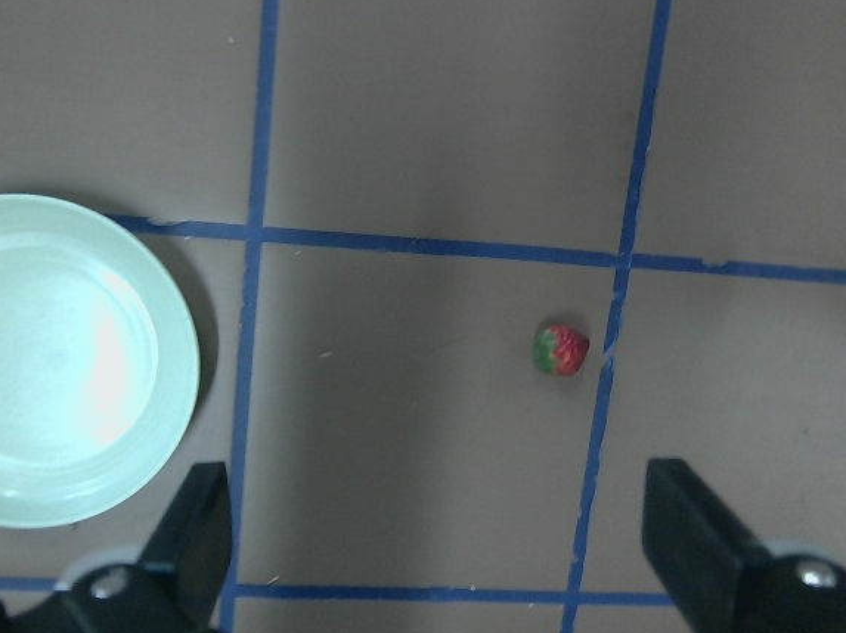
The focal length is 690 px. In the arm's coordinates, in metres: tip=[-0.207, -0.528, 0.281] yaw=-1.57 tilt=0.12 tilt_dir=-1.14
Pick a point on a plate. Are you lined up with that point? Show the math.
Plate: pixel (50, 353)
Where the gripper would land: (364, 300)
Offset right in the image ≈ -0.193 m
Offset up in the image ≈ -0.027 m
Image right, in the arm's axes = (cos(yaw), sin(yaw)) = (cos(-1.57), sin(-1.57)) = (0.001, -1.000)
Image up, in the arm's axes = (-sin(yaw), cos(yaw)) = (1.000, 0.001)
Move = offset right × image right + offset up × image up = -0.193 × (0.001, -1.000) + (-0.027) × (1.000, 0.001) = (-0.027, 0.193) m
New position = tip + move = (-0.207, -0.528) + (-0.027, 0.193) = (-0.234, -0.335) m
Distance to move = √((-0.027)² + 0.193²) = 0.195 m
Lined up (within 0.02 m)? 0.195 ≥ 0.02, so no
